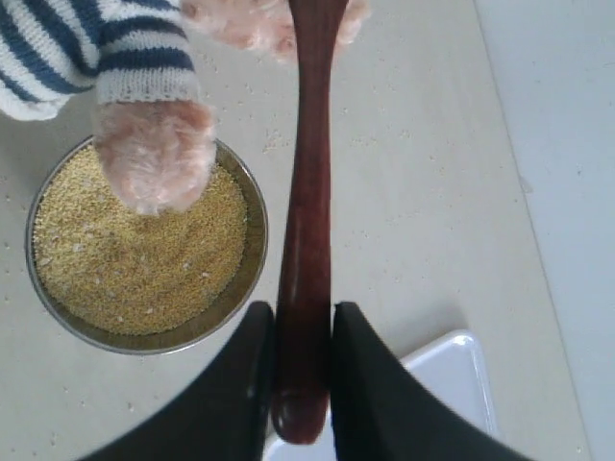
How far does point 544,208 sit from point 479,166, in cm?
9.6
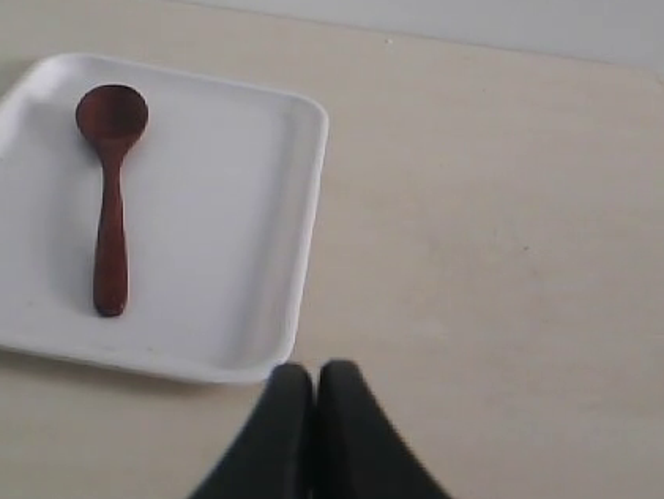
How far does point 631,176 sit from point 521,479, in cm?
29.5
